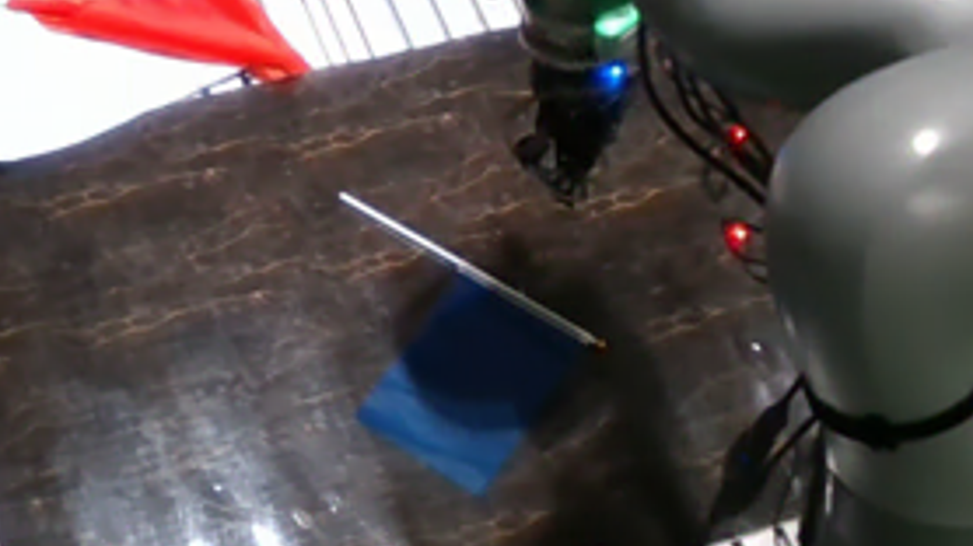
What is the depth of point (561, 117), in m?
1.244
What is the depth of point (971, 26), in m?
0.829
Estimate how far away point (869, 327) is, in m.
0.790
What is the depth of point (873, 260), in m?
0.769
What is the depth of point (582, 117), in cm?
125.7
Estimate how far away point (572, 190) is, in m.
1.324
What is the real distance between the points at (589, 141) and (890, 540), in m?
0.504
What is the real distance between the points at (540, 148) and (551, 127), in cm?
2.2
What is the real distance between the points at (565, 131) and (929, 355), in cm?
50.8
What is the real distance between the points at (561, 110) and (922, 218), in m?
0.500
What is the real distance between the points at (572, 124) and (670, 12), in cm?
33.4
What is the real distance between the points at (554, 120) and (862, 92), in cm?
44.7
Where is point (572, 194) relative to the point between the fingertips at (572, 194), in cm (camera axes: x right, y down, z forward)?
-0.3, 0.3, -2.3
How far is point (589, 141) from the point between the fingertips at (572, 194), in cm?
6.4
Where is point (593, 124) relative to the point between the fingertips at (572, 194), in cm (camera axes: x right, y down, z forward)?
0.6, -4.9, -7.0
